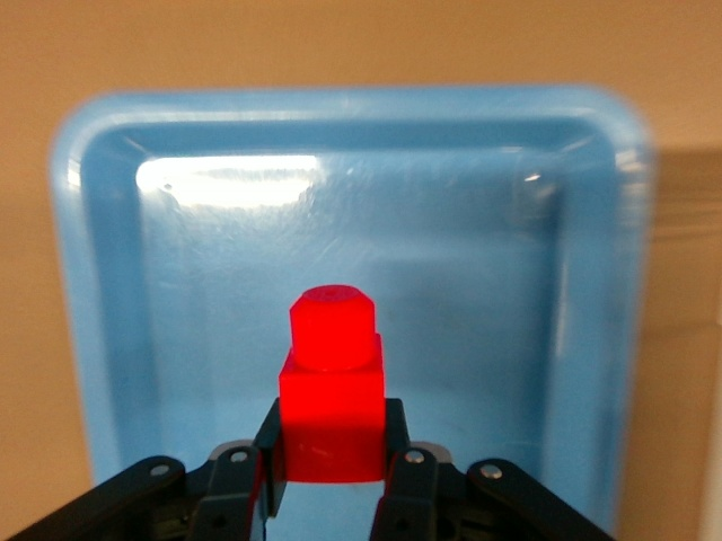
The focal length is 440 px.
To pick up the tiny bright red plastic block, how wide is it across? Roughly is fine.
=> Approximately 3 cm
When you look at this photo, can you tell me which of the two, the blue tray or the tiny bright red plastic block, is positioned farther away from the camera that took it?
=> The blue tray
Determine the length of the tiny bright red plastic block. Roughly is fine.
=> Approximately 6 cm
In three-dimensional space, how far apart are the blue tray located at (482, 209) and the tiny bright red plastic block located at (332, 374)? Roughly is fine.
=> Approximately 14 cm
